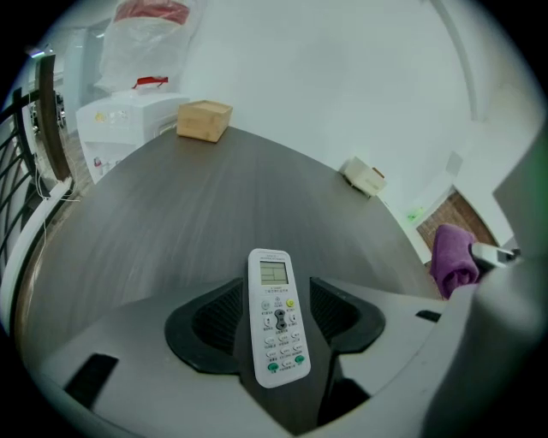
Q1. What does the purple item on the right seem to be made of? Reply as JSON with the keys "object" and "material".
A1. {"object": "purple item", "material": "fabric"}

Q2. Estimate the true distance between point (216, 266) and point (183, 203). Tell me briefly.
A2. Approximately 101 mm.

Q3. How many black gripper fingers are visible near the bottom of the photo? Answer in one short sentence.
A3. There are two black gripper fingers.

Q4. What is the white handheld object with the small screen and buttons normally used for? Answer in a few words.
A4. Controlling an appliance from afar

